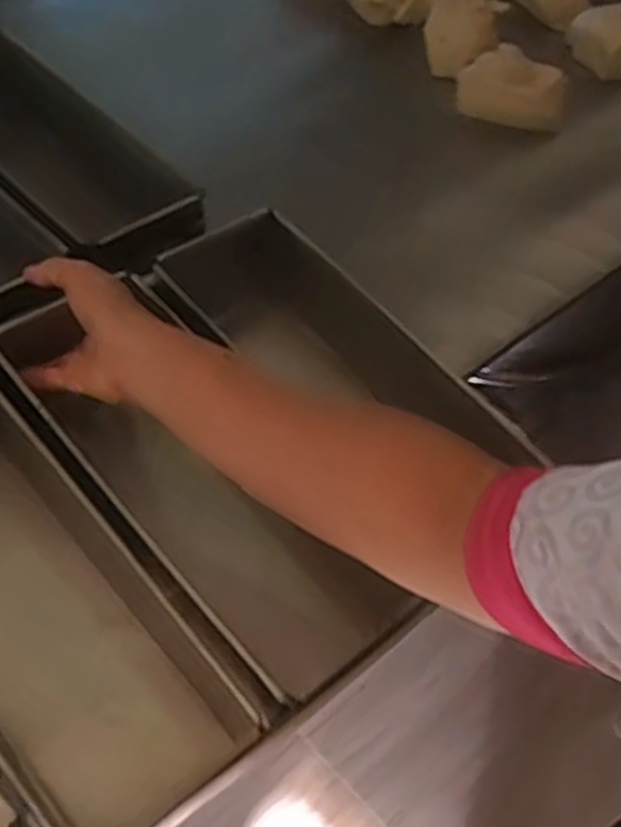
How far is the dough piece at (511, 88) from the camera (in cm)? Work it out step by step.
Edge pixels: (455, 88), (566, 88)
True span ~ 12.0 cm
Span in the image = 566 - 455 = 111 px
Focal length ~ 820 px
Distance from the camera = focal length * true span / span in the image = 820 * 12.0 / 111 = 88.6 cm
